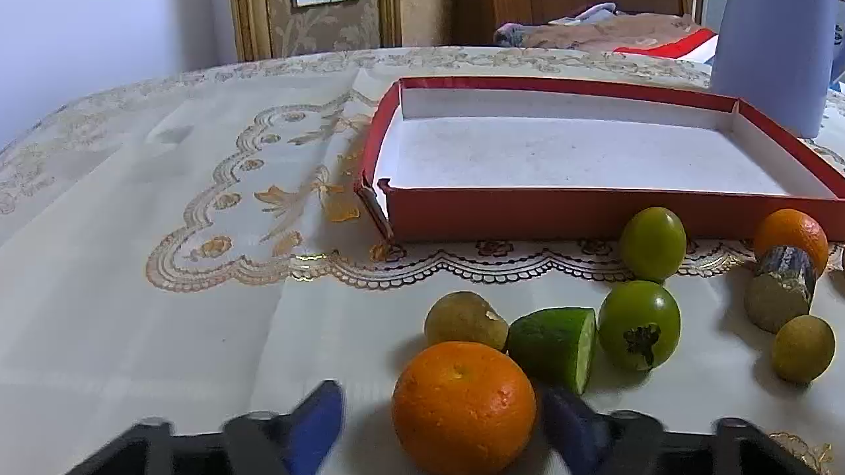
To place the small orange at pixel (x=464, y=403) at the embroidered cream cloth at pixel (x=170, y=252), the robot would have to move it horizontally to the left in the image.
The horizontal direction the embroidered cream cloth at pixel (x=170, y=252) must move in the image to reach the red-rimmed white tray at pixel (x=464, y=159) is right.
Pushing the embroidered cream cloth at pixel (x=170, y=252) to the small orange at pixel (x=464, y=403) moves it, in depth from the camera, closer
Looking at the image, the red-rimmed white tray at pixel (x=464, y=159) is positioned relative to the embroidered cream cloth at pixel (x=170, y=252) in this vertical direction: up.
